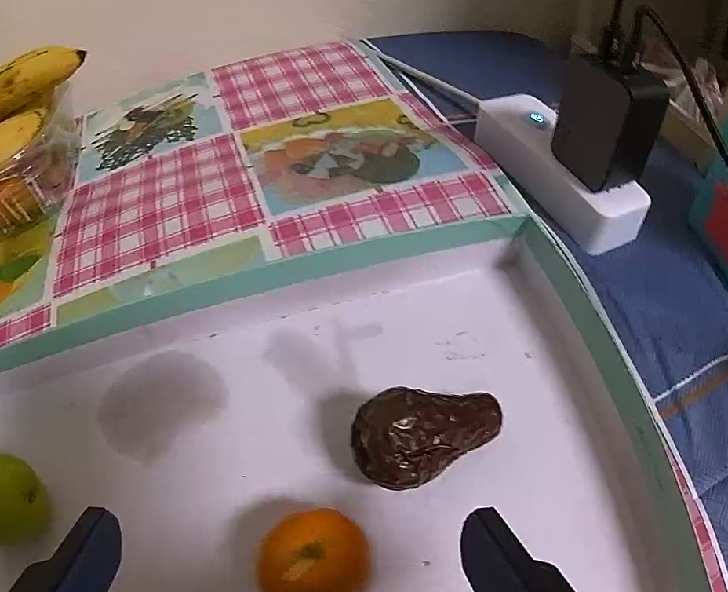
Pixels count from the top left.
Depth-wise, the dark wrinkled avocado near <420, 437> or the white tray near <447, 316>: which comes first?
The dark wrinkled avocado.
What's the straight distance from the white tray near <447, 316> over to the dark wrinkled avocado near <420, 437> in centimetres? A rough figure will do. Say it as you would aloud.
Eight centimetres.
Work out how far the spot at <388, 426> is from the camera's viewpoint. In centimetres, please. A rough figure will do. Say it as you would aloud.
Fourteen centimetres.
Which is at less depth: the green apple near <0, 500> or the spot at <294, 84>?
The green apple near <0, 500>.
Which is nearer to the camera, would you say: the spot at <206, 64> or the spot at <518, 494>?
The spot at <518, 494>.
